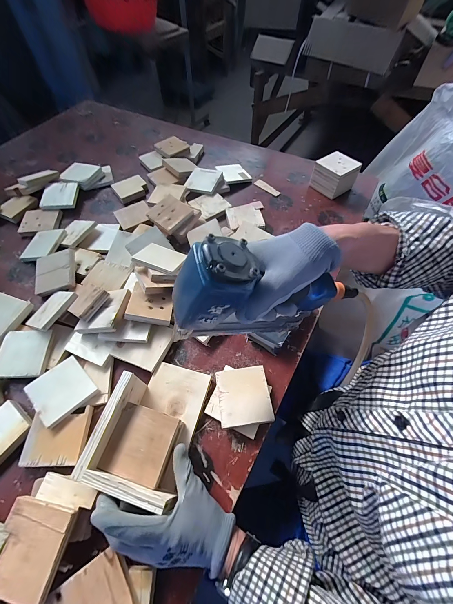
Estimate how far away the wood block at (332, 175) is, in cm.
76.7
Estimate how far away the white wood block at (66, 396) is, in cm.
45.9
